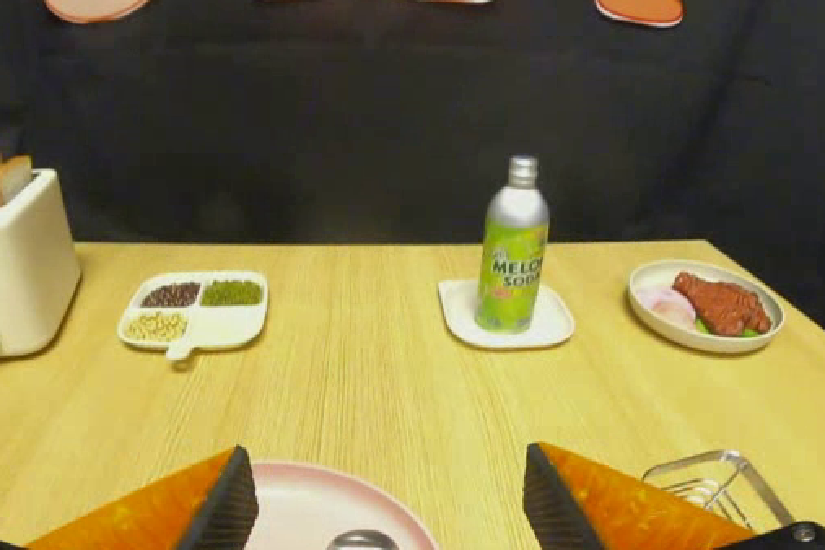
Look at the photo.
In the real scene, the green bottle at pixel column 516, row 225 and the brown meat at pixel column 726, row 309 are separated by 27.9cm, point to point.
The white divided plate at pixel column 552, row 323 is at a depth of 53.9cm.
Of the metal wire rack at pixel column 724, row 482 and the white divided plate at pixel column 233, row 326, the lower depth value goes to the metal wire rack.
